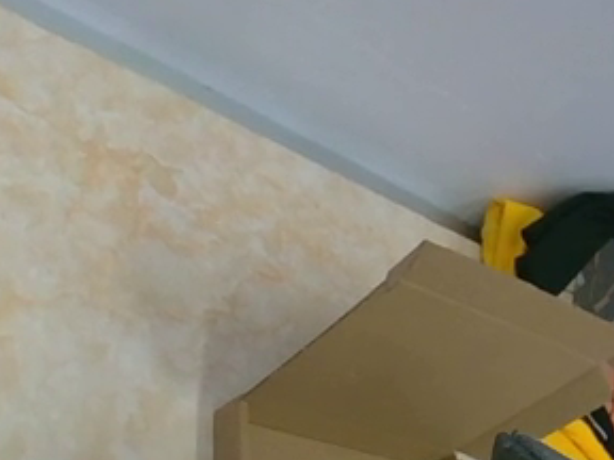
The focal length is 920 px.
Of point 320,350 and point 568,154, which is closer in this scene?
point 320,350

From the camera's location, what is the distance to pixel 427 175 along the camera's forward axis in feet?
2.780

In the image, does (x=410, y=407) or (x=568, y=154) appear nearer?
(x=410, y=407)

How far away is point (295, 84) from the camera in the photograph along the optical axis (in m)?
0.748

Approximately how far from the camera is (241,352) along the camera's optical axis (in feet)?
2.034

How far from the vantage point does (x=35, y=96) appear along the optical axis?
599 mm

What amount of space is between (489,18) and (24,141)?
1.133 ft

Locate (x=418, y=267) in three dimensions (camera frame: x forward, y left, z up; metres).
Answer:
(0.490, -0.057, -0.020)

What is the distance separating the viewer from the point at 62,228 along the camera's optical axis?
22.34 inches

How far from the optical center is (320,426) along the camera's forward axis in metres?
0.610

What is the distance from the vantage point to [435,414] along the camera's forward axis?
61.8 cm

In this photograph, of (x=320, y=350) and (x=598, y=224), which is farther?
(x=598, y=224)

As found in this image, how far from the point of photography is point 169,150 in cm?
65.9

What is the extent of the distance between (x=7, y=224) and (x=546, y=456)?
0.462 m

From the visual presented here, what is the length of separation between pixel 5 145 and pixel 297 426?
26.0 cm

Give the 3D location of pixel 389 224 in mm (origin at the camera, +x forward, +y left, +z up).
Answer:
(793, -67, 3)

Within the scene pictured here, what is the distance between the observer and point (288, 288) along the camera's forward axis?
67.8 cm

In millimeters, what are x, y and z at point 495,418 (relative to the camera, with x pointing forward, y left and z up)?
(638, -129, -131)

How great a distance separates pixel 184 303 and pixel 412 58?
271mm

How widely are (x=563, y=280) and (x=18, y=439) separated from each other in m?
0.501

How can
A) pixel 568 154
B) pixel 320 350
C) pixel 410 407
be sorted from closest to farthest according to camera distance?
pixel 320 350
pixel 410 407
pixel 568 154

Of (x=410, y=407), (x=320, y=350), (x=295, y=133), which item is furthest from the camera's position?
(x=295, y=133)

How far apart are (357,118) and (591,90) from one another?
7.27 inches
